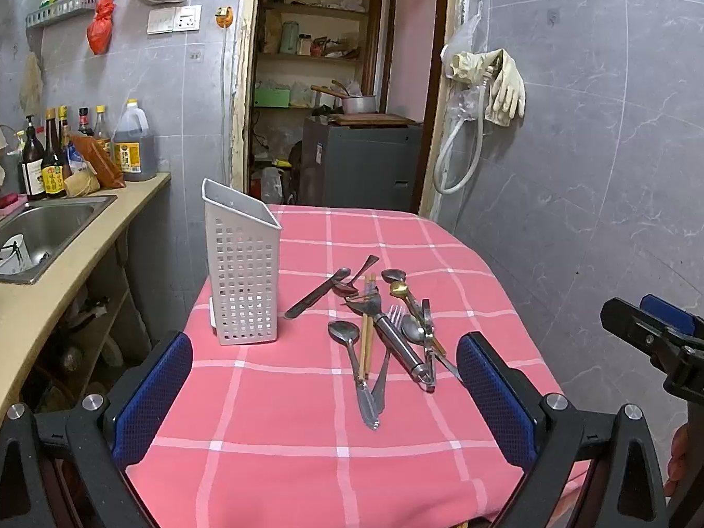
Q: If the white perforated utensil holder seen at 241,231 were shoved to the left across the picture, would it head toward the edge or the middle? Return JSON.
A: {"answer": "the edge"}
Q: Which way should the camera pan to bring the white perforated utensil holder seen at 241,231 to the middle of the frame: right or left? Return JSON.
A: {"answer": "left"}
